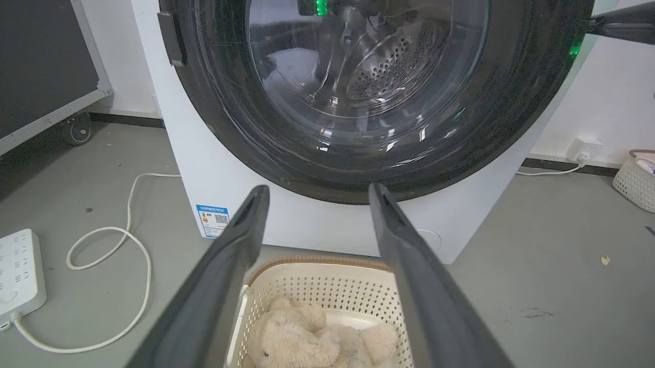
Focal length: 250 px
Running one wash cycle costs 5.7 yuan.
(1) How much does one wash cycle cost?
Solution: 5.7 yuan
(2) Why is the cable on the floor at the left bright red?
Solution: The cable on the floor at the left is white, not red.
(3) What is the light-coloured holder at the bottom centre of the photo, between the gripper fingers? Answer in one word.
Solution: Basket
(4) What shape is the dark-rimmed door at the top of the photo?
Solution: The door is round.
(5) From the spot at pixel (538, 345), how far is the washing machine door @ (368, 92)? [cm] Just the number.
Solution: 62.1
